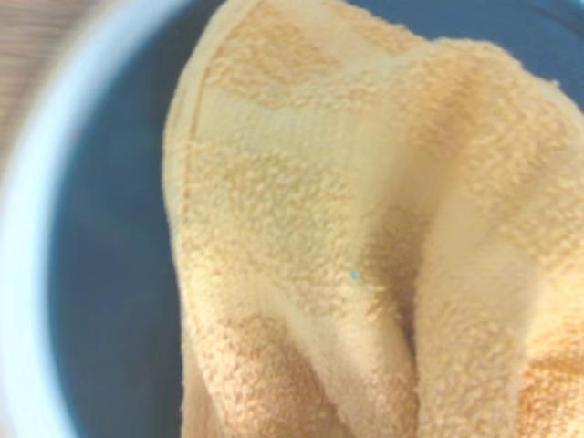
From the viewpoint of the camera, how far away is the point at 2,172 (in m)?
0.154
